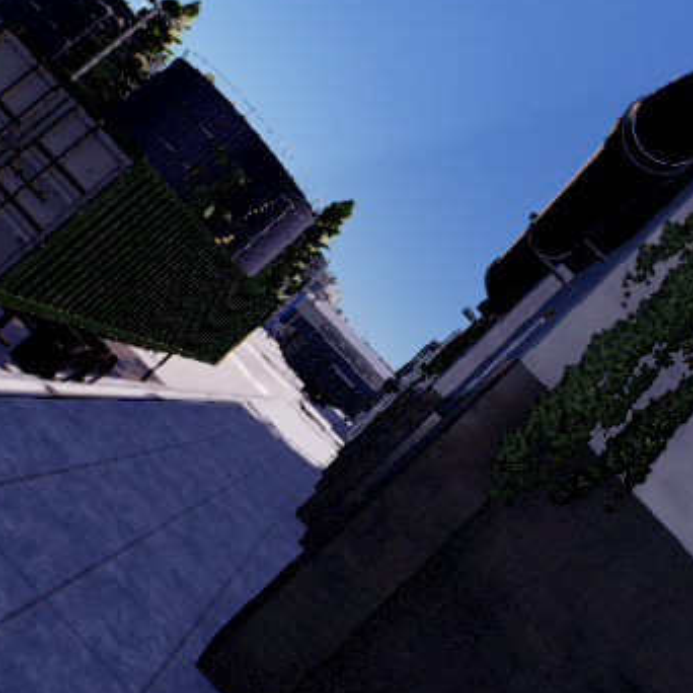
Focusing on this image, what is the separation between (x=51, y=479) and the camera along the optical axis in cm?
797

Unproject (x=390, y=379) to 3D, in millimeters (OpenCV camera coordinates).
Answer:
(4380, 3218, 60780)

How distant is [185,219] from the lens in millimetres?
9950

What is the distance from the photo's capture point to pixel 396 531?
285 inches

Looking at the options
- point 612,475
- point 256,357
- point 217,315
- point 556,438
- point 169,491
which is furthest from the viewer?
point 256,357

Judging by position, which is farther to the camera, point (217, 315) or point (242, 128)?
point (242, 128)

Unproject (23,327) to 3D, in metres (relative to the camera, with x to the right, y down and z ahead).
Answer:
(-5.75, -0.33, 12.37)

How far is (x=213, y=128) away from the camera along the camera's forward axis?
5500 centimetres

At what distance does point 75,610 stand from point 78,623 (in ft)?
0.50

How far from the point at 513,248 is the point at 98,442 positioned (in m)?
10.3

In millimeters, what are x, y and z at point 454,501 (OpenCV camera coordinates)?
(1261, 1769, 7238)

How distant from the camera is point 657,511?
25.0ft

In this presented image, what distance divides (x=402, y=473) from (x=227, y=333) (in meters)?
10.4

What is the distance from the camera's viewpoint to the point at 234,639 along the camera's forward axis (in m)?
7.19

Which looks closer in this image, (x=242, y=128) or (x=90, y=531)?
(x=90, y=531)

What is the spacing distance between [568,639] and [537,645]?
15.0 inches

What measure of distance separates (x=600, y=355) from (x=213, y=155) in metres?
52.2

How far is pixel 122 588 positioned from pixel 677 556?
650cm

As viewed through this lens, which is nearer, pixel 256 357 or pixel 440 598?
pixel 440 598

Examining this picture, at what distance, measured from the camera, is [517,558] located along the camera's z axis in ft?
25.1

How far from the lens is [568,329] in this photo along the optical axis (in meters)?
7.37

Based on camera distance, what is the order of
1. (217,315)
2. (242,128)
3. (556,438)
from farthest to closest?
(242,128) → (217,315) → (556,438)

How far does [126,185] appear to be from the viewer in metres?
8.04
